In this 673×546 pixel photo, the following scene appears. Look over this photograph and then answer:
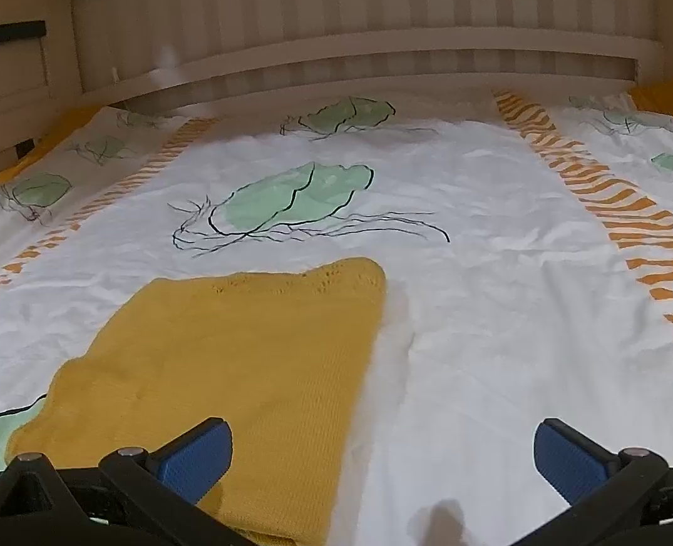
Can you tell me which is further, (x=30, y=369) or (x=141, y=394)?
(x=30, y=369)

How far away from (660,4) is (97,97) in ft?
6.024

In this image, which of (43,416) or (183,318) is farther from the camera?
(183,318)

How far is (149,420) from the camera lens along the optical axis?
235mm

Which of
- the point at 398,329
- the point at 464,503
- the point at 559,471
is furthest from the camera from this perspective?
the point at 398,329

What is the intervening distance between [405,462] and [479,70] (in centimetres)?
131.9

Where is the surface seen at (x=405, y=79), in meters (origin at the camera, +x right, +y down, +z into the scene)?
(0.189, -0.572, 1.285)

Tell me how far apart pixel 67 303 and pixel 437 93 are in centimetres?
108.0

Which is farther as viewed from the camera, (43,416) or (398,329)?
(398,329)

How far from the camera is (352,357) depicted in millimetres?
255

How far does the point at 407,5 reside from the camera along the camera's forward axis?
121.0 centimetres

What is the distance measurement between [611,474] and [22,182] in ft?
3.839

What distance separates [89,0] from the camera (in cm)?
128.5

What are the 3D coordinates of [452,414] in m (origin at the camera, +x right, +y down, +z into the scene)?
(0.061, 0.075, 0.234)

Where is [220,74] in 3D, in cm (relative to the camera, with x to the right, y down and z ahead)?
(-37.2, -62.1, 134.0)

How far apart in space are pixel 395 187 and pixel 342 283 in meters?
0.316

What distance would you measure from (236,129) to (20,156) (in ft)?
2.338

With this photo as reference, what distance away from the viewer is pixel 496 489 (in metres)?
0.186

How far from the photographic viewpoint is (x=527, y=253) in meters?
0.403

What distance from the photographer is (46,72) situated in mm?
1253

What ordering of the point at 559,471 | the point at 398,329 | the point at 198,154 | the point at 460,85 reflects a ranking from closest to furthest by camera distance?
the point at 559,471 → the point at 398,329 → the point at 198,154 → the point at 460,85

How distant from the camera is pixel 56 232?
0.743 metres

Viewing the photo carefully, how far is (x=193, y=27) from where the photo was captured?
1.312 metres
